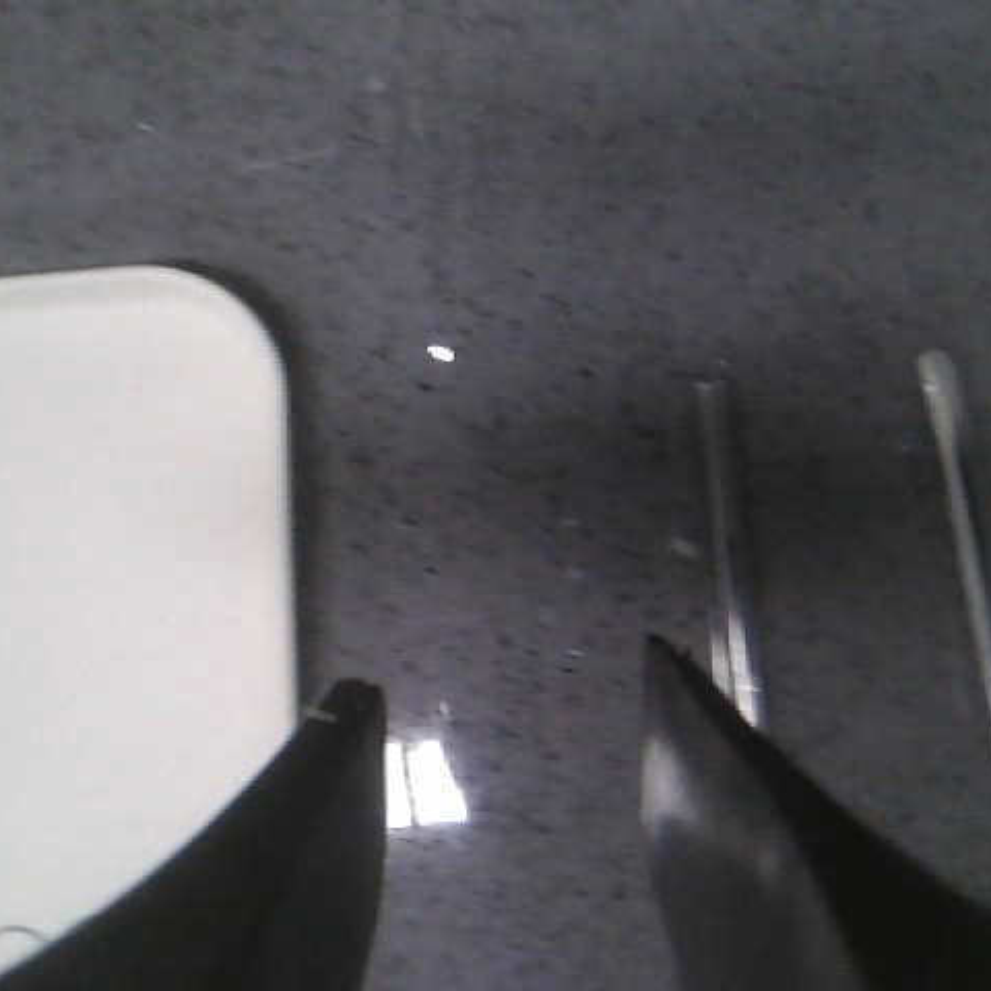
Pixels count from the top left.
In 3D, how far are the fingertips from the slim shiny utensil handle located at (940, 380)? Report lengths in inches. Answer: It measures 7.3 in.
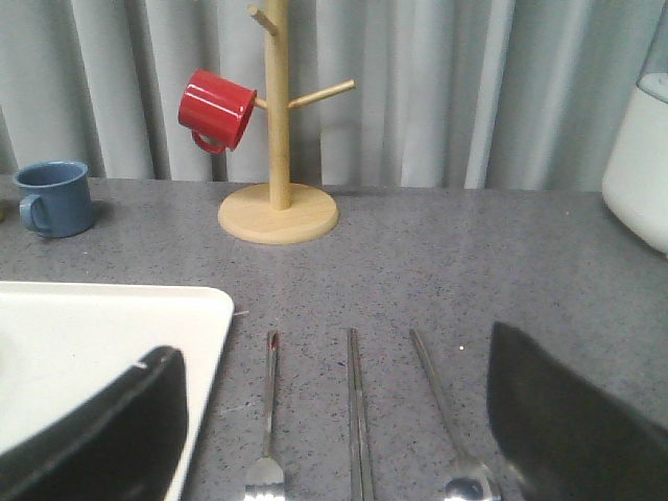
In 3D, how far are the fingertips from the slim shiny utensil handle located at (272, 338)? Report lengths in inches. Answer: It measures 13.2 in.
